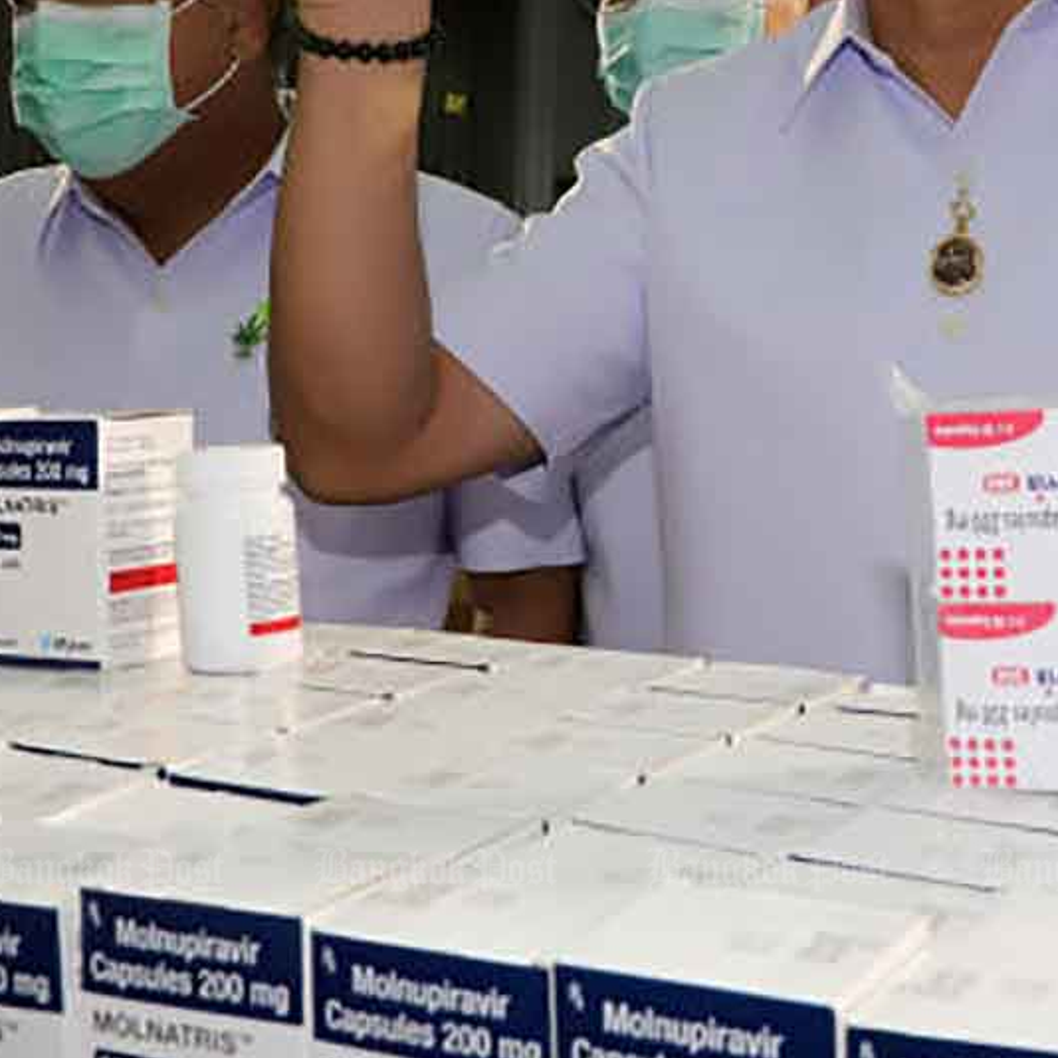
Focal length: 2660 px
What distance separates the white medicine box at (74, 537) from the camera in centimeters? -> 101.0
